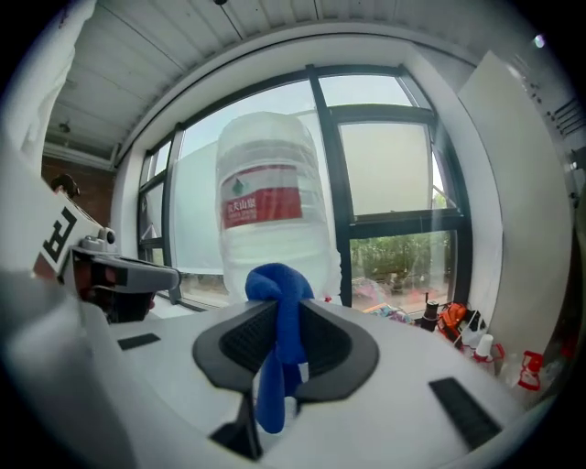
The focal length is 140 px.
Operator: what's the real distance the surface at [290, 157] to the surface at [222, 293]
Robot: 137 cm
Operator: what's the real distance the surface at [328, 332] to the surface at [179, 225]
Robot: 172 cm
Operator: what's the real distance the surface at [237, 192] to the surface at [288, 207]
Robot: 10 cm
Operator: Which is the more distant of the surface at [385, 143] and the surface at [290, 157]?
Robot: The surface at [385, 143]
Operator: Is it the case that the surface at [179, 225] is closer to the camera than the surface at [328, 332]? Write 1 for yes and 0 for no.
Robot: 0
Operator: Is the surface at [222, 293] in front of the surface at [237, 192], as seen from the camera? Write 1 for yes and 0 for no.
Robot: 0
